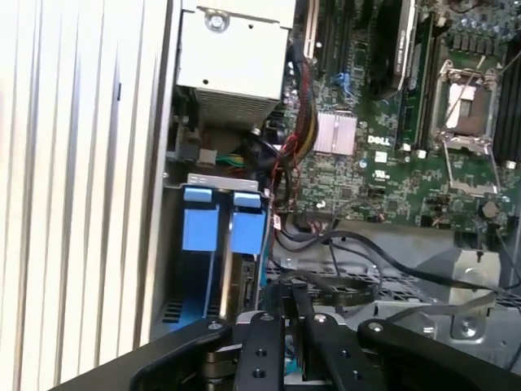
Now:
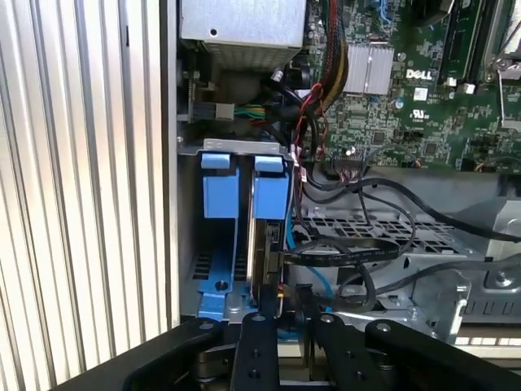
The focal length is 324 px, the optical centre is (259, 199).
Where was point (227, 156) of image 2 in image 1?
[209, 191]
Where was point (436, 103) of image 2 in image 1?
[395, 165]
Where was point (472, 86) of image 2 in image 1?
[423, 152]
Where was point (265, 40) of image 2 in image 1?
[249, 92]
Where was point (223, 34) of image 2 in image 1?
[213, 85]
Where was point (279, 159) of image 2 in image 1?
[257, 196]
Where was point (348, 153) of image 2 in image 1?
[318, 206]
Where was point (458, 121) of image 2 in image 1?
[415, 182]
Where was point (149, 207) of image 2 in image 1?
[121, 253]
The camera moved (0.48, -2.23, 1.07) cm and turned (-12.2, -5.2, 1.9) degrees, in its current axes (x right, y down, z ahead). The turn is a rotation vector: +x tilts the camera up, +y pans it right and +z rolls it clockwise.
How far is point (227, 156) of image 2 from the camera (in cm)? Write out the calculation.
Same point in image 1: (209, 191)
Lens distortion: small
With the camera's turn undone = (209, 191) rotated by (12.2, 5.2, -1.9) degrees = (237, 122)
Parallax in y = 122 - 156 = -34 px
Pixels from centre = 122 - 199 = -77 px
Depth = (focal length * move down - pixels from centre * move ahead) / parallax = (324 * (-2.23) - (-77) * 1.07) / (-34) = (-722.52 - (-82.39)) / (-34) = -640.13 / (-34) = 18.8 cm
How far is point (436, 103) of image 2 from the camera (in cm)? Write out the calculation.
Same point in image 1: (395, 165)
Lens distortion: small
With the camera's turn undone = (395, 165) rotated by (12.2, 5.2, -1.9) degrees = (437, 84)
Parallax in y = 84 - 103 = -19 px
Pixels from centre = 84 - 199 = -115 px
Depth = (focal length * move down - pixels from centre * move ahead) / parallax = (324 * (-2.23) - (-115) * 1.07) / (-19) = (-722.52 - (-123.05)) / (-19) = -599.47 / (-19) = 31.6 cm
